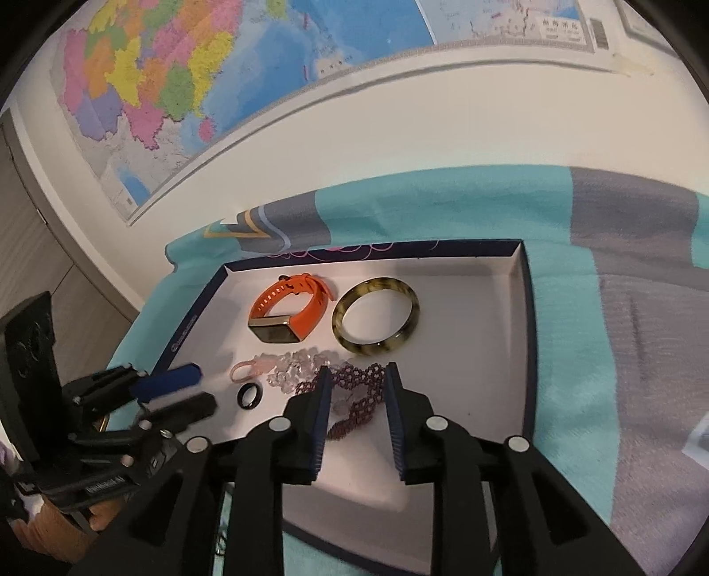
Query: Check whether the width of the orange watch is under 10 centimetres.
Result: yes
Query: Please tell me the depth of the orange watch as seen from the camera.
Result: roughly 19.5 centimetres
